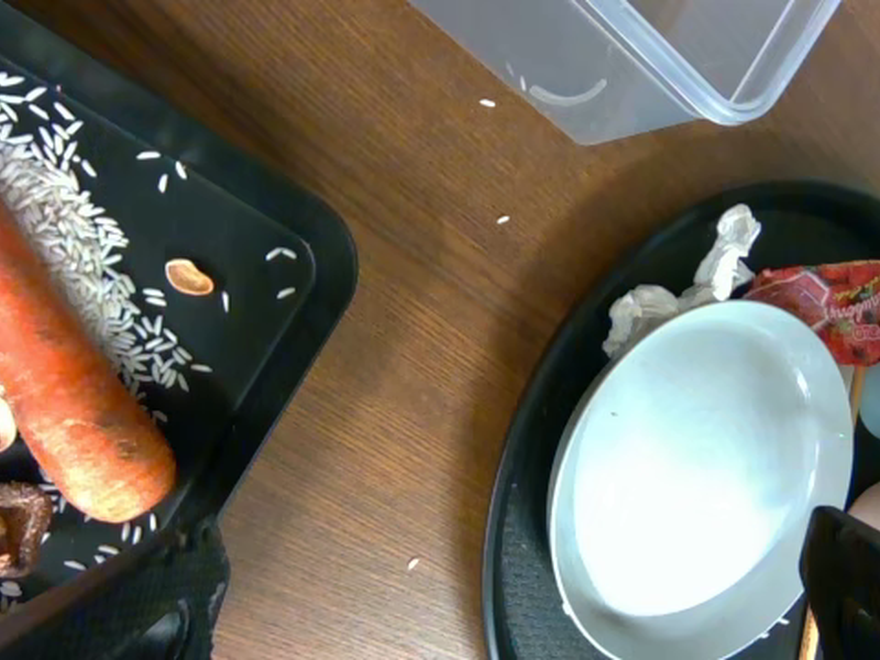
How far is the red wrapper displaced sideways from the gripper fingers?
Answer: I'd say 18 cm to the right.
The crumpled tissue, relative to the gripper: left side or right side?
Answer: For the crumpled tissue, it's right.
Estimate the distance between the fingertips and the orange carrot.
Answer: Estimated at 17 cm.
In this picture, how far from the camera is the crumpled tissue?
Answer: Roughly 27 cm from the viewpoint.
Which way, and how far, should the hand shift sideways to be centered on the shallow black tray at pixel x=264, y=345?
Answer: 10 cm to the left to line up with the shallow black tray.
